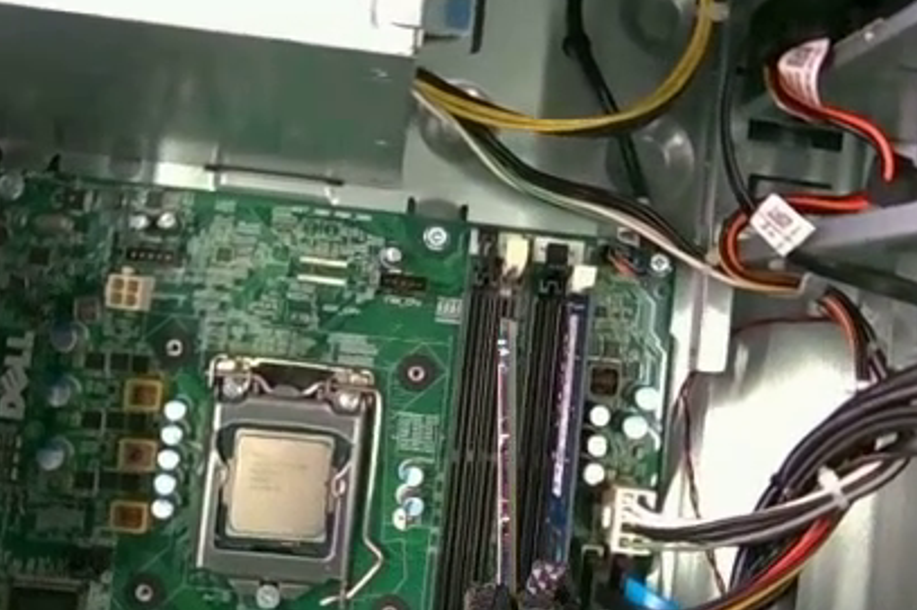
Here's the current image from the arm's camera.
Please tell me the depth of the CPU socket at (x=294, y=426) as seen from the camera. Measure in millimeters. 272 millimeters or so.
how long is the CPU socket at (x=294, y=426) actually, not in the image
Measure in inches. I'd put the CPU socket at (x=294, y=426) at 2.7 inches.
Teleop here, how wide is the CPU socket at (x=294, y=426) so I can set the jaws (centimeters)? Around 4.8 centimeters, I'd say.
